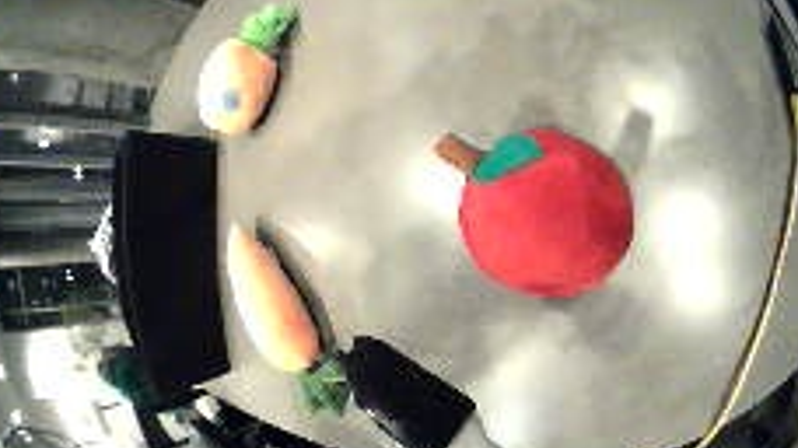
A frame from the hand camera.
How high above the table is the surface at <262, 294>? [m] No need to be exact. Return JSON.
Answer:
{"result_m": 0.05}
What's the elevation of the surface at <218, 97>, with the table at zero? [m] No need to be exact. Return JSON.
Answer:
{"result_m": 0.07}
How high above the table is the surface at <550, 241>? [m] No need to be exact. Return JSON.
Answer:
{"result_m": 0.07}
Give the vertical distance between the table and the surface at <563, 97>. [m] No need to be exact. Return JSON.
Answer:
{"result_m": 0.00}
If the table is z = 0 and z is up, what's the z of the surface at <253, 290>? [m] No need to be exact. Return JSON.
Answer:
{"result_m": 0.05}
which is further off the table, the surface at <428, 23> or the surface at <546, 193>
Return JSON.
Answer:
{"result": "surface at <546, 193>"}
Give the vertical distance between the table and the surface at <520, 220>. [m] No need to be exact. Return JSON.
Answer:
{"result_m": 0.07}
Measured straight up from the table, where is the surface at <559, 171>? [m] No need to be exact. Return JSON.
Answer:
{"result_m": 0.07}
